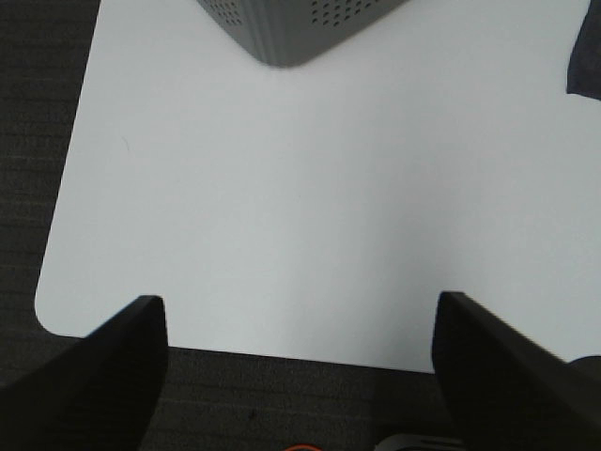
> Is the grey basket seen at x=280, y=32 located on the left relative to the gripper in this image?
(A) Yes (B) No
(A) Yes
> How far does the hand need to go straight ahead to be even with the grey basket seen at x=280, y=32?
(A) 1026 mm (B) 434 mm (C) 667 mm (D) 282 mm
(D) 282 mm
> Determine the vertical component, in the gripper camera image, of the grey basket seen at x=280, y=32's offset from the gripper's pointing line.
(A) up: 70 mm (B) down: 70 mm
(A) up: 70 mm
